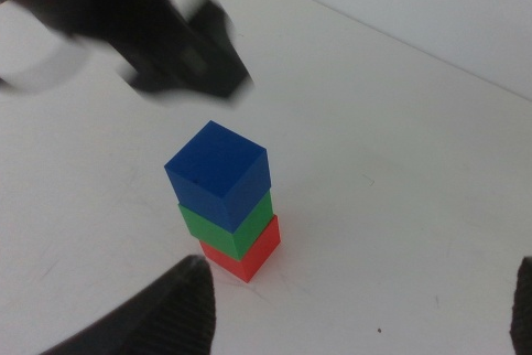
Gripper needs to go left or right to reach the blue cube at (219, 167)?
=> Left
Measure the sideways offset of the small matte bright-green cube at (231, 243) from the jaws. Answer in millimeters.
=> 90 mm to the left
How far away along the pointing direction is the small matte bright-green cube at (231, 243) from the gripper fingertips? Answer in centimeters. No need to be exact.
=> 24 cm
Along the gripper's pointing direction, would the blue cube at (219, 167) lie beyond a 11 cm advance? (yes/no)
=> Yes
